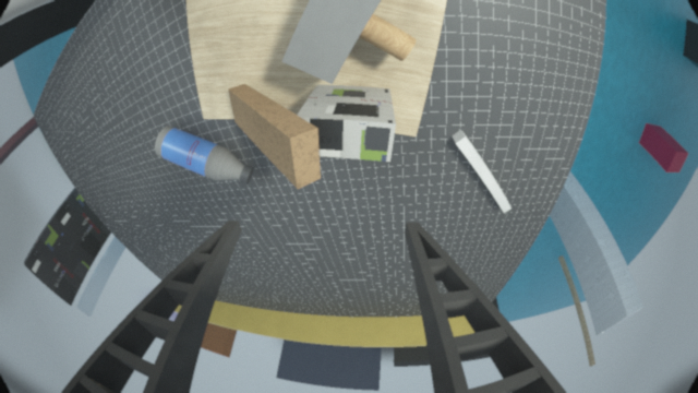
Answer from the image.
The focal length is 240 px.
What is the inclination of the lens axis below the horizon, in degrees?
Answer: 46°.
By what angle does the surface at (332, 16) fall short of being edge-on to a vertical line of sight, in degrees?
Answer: 90°.
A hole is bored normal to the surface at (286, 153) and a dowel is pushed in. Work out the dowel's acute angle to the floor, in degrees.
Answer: 45°.
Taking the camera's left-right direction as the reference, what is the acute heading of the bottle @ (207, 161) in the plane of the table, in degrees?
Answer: 24°.
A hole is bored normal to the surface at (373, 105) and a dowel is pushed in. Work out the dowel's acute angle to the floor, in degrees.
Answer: 0°.
